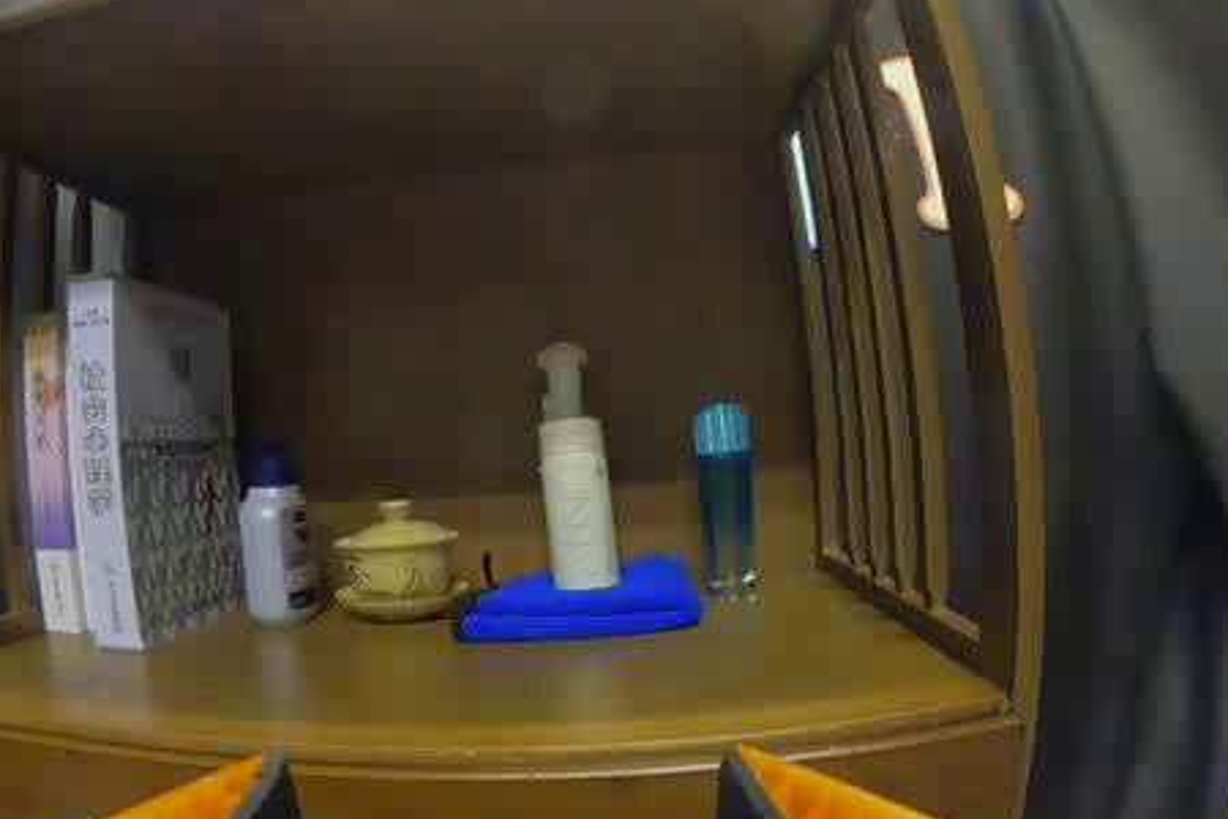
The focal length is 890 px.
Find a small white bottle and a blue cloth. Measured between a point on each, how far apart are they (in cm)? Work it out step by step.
Small white bottle: pixel (571, 435), depth ~ 57.4 cm
Blue cloth: pixel (522, 612), depth ~ 48.7 cm
Gap across the image ~ 11.4 cm
Depth gap = 57.4 - 48.7 = 8.7 cm
Straight-line distance = sqrt(gap across the image**2 + depth gap**2) = sqrt(11.4**2 + 8.7**2) = 14.3 cm
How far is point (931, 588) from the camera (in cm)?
38.4
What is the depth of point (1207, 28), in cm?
78.0
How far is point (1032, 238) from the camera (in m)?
1.072
